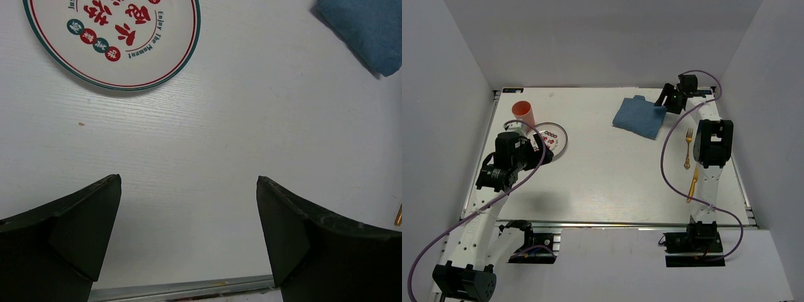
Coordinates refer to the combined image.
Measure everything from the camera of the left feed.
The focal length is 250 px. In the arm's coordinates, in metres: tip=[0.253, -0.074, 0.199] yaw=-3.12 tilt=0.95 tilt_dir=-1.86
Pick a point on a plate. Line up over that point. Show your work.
Plate: pixel (113, 38)
Where the gripper would land: (136, 166)
Offset right in the image: about -0.031 m
Offset up in the image: about 0.160 m
Image right, in the arm's axes = (cos(yaw), sin(yaw)) = (cos(-3.12), sin(-3.12)) = (-1.000, -0.022)
Image up, in the arm's axes = (-sin(yaw), cos(yaw)) = (0.022, -1.000)
Move = offset right * image right + offset up * image up = -0.031 * (-1.000, -0.022) + 0.160 * (0.022, -1.000) = (0.035, -0.159) m
Target = tip + move = (0.253, -0.074) + (0.035, -0.159) = (0.288, -0.233) m
Length of the move = sqrt(0.035^2 + (-0.159)^2) = 0.163 m
Already lined up (within 0.02 m)? 0.163 >= 0.02, so no
